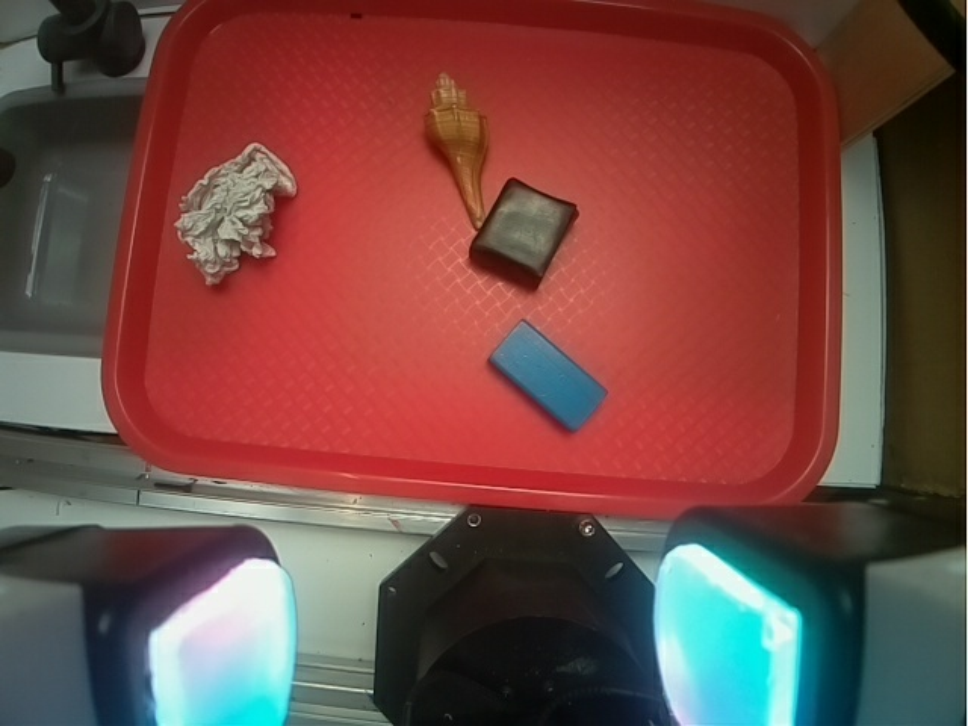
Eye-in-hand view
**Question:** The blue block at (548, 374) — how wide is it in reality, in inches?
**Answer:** About 1.2 in across.

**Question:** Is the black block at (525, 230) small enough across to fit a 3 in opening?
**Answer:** yes

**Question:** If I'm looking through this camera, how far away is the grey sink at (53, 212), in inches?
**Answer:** The camera is 12.3 in from the grey sink at (53, 212).

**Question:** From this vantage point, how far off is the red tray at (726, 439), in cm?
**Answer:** Around 28.5 cm.

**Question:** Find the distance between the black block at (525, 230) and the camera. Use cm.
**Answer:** 27.7 cm or so.

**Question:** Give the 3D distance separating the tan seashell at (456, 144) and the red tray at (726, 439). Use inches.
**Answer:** 9.1 in

